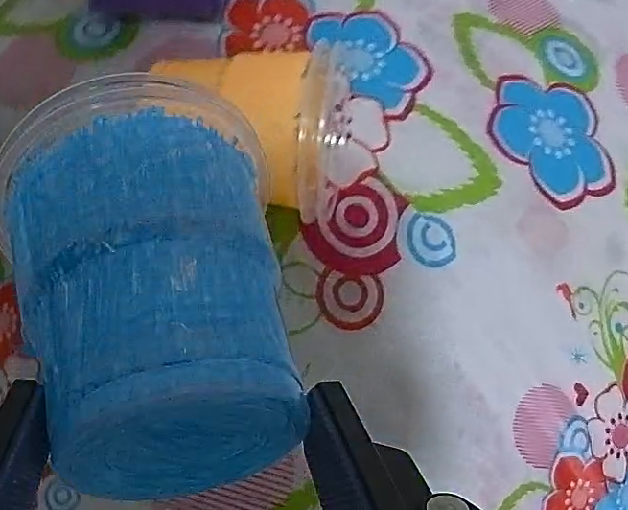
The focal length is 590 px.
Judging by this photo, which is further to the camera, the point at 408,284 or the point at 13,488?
the point at 408,284

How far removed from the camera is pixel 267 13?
1.058 feet

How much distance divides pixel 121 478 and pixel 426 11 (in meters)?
0.318

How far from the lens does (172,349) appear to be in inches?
3.74

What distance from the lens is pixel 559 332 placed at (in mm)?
261

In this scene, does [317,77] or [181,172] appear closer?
[181,172]

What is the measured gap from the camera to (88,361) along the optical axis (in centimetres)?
9.5

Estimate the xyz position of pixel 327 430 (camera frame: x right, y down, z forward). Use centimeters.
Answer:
(0.3, 3.0, 9.9)

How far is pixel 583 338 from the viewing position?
261 millimetres

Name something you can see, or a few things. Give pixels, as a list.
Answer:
- blue-wrapped clear cup [152,281]

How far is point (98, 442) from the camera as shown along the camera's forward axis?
9.5 cm

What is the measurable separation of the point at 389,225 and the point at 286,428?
0.175m

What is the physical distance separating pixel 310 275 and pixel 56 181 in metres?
0.159

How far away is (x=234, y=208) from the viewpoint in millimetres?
120

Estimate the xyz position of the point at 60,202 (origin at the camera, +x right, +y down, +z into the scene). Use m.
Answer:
(-0.049, -0.010, 0.108)

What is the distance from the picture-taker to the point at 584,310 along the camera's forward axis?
0.267m

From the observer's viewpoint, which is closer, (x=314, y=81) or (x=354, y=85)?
(x=314, y=81)

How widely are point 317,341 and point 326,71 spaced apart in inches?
4.33
